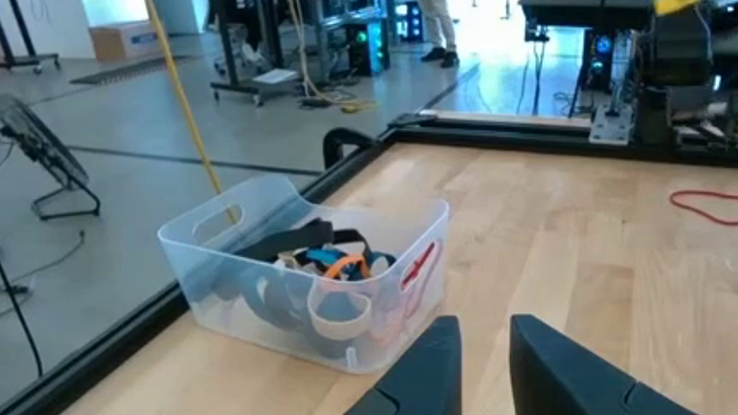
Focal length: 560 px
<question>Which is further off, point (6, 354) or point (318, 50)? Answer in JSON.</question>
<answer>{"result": "point (318, 50)"}</answer>
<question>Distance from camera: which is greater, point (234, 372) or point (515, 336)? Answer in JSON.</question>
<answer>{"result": "point (234, 372)"}</answer>
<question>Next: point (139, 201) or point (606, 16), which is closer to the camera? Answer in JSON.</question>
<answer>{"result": "point (606, 16)"}</answer>
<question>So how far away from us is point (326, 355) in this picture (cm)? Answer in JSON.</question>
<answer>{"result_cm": 38.1}</answer>
